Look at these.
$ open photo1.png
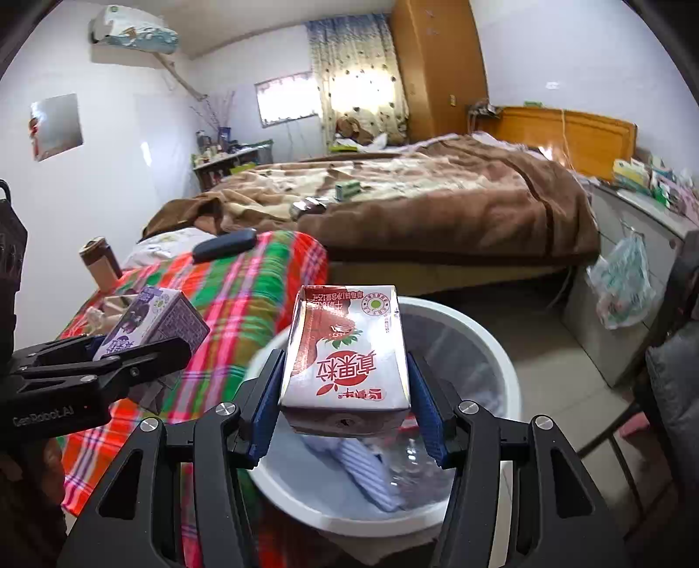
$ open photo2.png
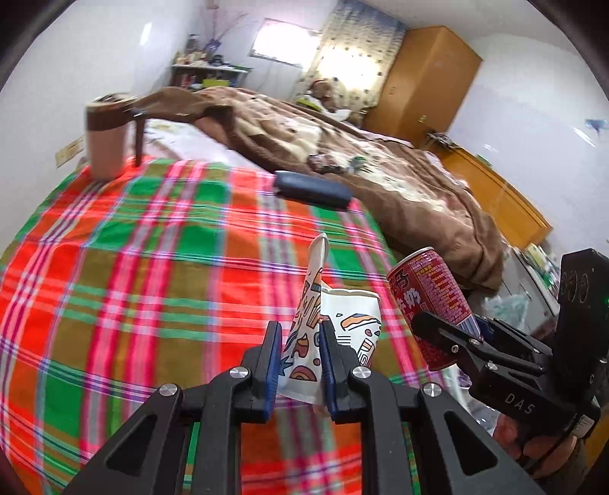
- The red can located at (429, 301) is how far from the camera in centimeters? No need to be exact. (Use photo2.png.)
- around 15 cm
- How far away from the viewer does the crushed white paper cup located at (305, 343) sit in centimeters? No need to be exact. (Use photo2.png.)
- around 11 cm
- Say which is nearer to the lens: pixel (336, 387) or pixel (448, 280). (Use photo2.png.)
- pixel (336, 387)
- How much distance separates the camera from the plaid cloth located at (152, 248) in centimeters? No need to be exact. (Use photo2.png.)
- around 21 cm
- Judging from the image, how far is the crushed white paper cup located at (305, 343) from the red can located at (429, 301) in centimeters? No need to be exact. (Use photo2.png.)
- around 10 cm
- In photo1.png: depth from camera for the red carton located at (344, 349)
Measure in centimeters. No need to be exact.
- around 11 cm
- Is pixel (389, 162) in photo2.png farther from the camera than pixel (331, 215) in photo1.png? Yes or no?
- yes
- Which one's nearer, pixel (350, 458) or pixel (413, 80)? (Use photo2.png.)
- pixel (350, 458)
